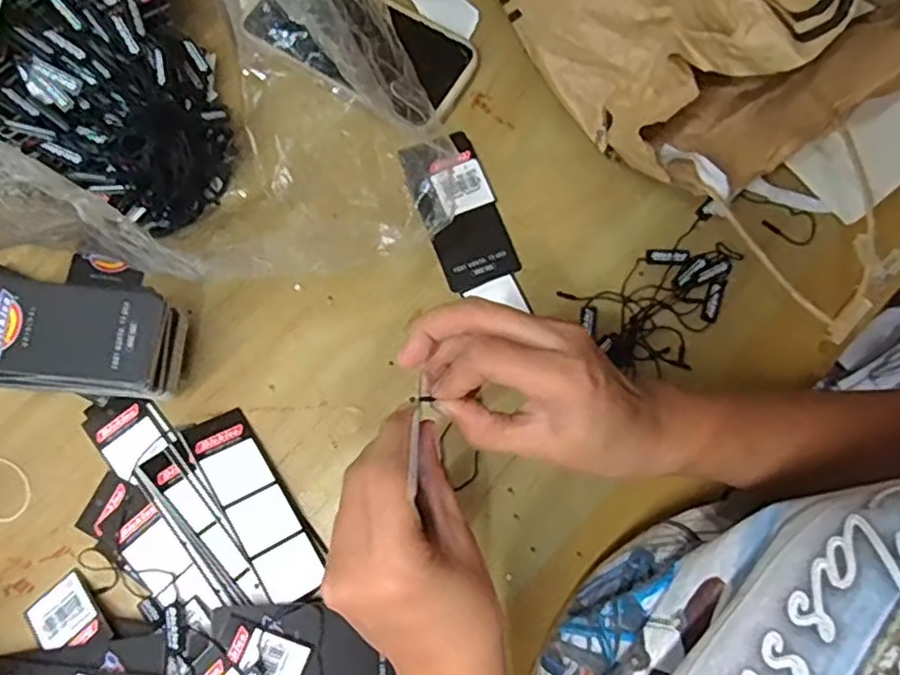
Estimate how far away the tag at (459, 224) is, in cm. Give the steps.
Edge pixels: (430, 142), (489, 284)
Physical size ~ 10.3 cm
Apparent size = sqrt((489 - 430)**2 + (284 - 142)**2) = 154 px
Focal length ~ 670 px
Depth = focal length * physical size / apparent size = 670 * 10.3 / 154 = 44.8 cm
